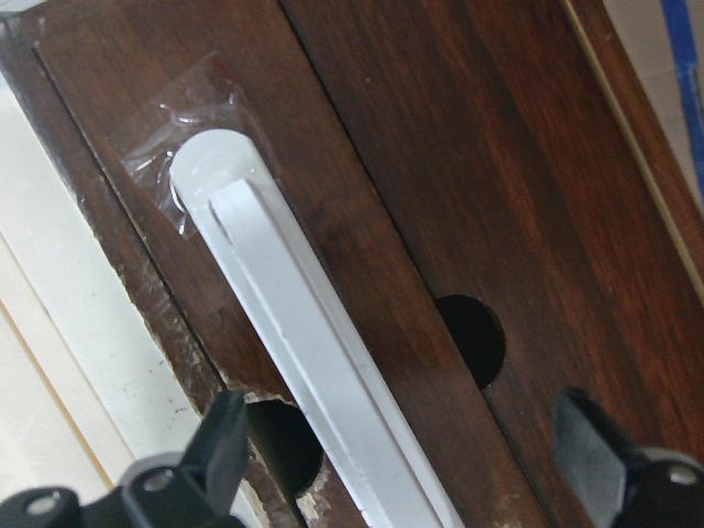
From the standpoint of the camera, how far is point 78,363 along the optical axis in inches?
7.00

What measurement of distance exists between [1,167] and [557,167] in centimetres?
19.7

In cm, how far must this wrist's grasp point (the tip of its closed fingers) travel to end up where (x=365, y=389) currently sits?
1.4

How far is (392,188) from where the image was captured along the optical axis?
0.187 m

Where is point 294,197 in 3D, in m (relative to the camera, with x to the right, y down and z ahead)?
(-0.023, -0.023, 0.179)

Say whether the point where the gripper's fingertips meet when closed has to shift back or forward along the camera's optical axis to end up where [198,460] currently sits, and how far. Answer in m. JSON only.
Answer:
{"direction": "back", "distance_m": 0.051}

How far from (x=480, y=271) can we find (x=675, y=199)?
8.6 centimetres

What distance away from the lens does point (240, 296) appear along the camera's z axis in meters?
0.162

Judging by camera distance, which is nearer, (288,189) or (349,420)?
(349,420)

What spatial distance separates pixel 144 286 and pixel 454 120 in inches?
4.90

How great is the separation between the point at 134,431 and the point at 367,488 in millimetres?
87

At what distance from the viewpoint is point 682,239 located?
0.205 metres

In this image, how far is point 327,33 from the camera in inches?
7.15

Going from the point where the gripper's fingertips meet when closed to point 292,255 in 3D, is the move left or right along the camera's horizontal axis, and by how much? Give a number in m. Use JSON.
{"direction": "left", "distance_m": 0.031}

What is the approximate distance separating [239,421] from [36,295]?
3.69 inches

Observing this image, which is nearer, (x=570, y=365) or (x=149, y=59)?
(x=149, y=59)

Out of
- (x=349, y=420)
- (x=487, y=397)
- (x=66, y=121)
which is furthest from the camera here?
(x=487, y=397)

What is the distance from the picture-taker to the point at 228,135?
172mm

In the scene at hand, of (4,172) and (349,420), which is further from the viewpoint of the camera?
(4,172)

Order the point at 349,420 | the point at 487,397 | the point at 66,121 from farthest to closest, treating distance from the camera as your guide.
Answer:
the point at 487,397 > the point at 66,121 > the point at 349,420

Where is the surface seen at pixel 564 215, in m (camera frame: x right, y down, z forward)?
(0.078, -0.018, 0.198)

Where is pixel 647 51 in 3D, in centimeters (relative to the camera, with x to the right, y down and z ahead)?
(10.6, -7.8, 19.0)

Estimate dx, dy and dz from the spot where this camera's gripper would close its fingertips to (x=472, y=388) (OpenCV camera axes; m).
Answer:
(0.030, 0.008, 0.031)

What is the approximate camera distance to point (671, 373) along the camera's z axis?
0.207m

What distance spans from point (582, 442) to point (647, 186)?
12.4 centimetres

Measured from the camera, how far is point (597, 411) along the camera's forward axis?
0.123 m

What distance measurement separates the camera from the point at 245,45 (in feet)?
0.576
